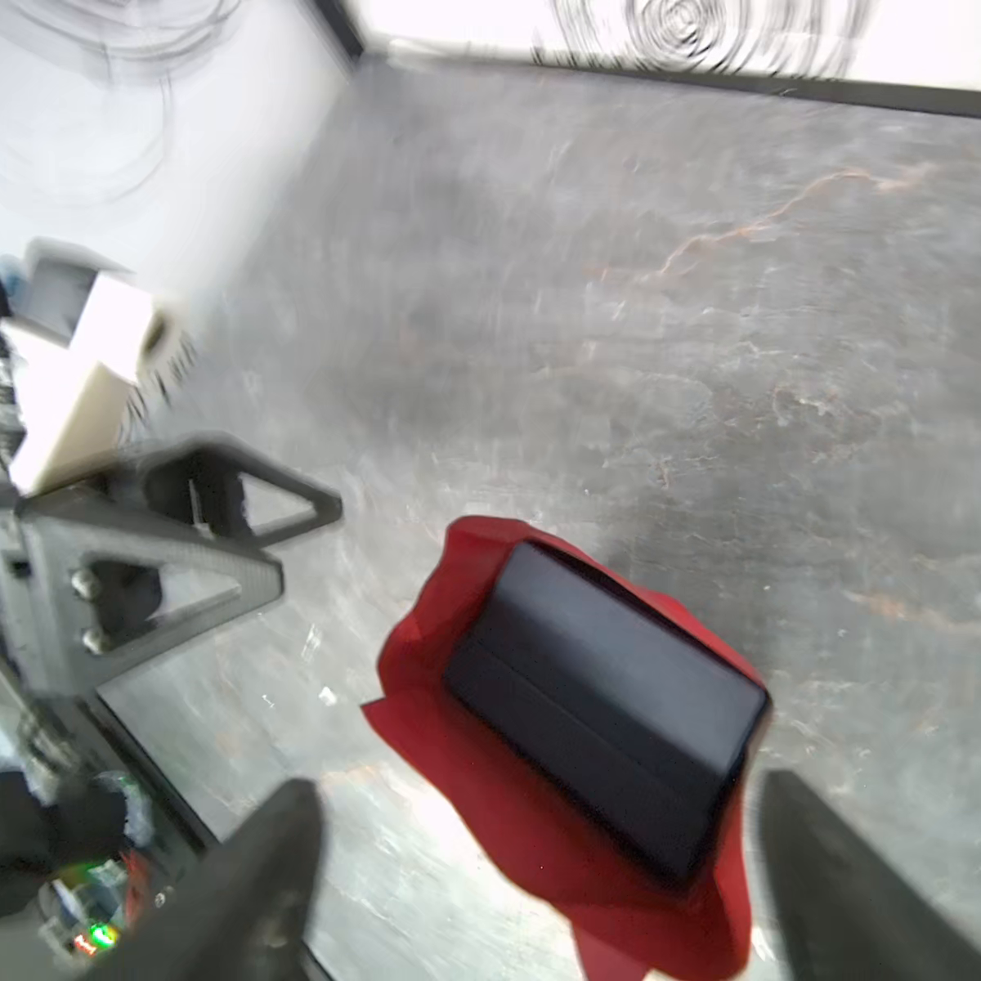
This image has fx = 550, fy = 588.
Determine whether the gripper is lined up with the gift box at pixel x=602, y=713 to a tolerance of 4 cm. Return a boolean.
False
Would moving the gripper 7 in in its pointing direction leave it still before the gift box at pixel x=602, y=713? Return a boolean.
False
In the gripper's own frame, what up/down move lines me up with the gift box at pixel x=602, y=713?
9.7 cm down
